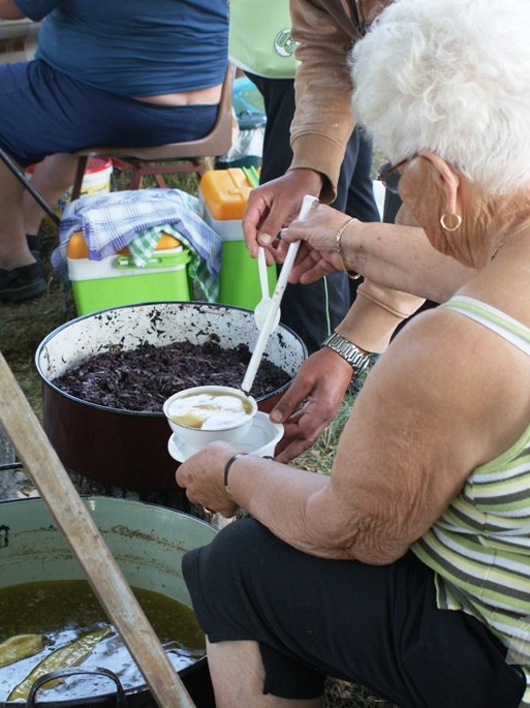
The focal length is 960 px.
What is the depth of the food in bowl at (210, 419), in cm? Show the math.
Endpoints: (163, 411), (257, 411)
Actual size ≈ 21.0 cm
Size in the image = 257 - 163 = 94 px
Distance = focal length · actual size / size in the image = 960 · 21.0 / 94 = 214.5 cm
